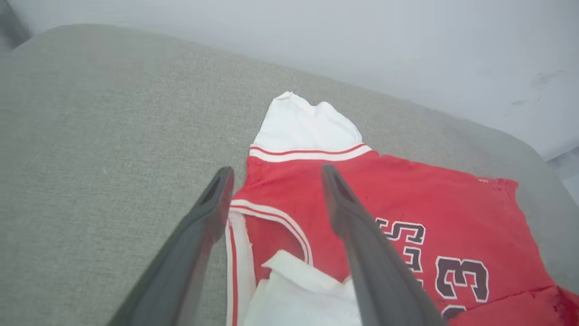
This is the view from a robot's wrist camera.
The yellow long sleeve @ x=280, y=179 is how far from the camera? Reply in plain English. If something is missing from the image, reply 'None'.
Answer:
None
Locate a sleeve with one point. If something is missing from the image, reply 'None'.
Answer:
x=293, y=285
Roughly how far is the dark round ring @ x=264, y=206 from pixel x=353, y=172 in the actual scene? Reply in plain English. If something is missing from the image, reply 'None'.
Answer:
None
